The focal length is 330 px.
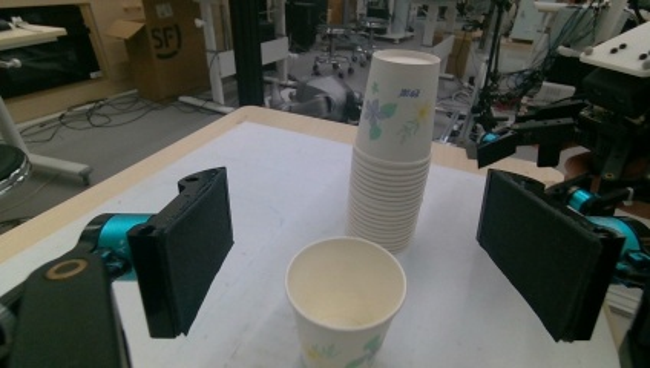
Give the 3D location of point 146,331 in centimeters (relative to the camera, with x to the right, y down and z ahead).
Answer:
(-13.6, 11.3, 25.2)

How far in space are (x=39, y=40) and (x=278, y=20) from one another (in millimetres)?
1736

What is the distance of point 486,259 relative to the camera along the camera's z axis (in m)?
0.329

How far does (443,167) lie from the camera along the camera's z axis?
481mm

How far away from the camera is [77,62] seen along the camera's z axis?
217.1 centimetres

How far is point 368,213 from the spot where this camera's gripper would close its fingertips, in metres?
0.200

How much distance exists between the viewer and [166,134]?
1.935 meters

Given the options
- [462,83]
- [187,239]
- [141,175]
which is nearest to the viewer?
[187,239]

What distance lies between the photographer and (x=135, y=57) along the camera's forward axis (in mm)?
2216

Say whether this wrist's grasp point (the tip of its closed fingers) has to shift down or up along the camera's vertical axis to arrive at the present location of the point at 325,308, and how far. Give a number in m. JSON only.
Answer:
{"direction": "down", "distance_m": 0.090}

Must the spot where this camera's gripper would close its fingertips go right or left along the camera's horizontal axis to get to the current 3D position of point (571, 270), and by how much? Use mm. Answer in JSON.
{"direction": "right", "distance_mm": 42}

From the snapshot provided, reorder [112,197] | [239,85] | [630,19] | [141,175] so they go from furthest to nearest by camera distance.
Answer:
[630,19]
[239,85]
[141,175]
[112,197]

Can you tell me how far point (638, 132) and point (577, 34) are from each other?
9.444ft

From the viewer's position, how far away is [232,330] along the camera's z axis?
0.255m

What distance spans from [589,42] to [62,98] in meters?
3.598

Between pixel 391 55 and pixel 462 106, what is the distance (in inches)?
96.63

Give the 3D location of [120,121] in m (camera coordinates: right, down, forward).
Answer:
(-1.274, -0.385, 2.055)

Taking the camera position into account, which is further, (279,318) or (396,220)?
(396,220)

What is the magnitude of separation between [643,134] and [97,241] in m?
0.337

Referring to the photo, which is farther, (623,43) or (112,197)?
(112,197)

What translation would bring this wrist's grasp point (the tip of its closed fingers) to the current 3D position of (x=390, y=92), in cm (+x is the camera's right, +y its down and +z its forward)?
(4.0, -7.7, 14.1)

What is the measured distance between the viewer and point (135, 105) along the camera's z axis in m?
2.282

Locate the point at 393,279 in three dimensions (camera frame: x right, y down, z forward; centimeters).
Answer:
(4.3, 6.1, 21.2)

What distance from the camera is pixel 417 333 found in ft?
0.852

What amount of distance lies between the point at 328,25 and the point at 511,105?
1922 millimetres

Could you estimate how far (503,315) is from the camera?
27.6 cm

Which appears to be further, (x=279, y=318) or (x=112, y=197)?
(x=112, y=197)
